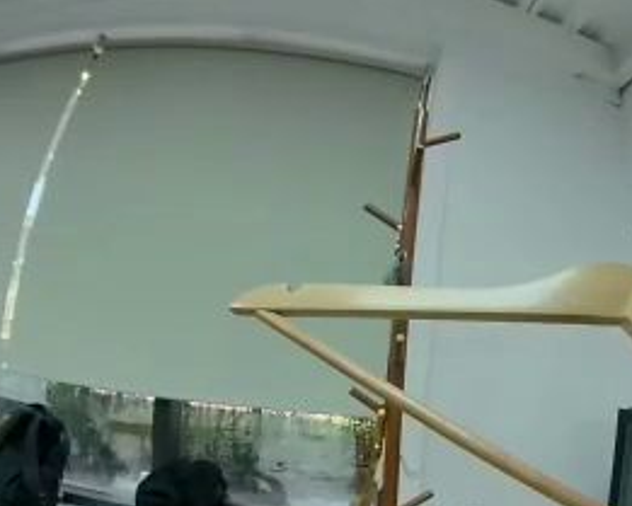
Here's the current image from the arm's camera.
Is point column 279, row 439 nearer to the camera than point column 533, row 265, or the other way round? -> point column 533, row 265
What is the depth value of point column 282, row 100? Report lengths in meters. -> ~1.79 meters
What distance separates point column 190, row 497 from the camera? Report lengths in meters. -> ~1.15 meters
Given point column 458, row 325 and point column 618, row 458, return the one closer to the camera. -> point column 618, row 458
From the camera, how far is point column 269, row 243? Report lengths in meters. -> ~1.58 meters
Distance between point column 269, row 243 and point column 279, row 439 please
Report lengths in meters. -> ~0.82 meters
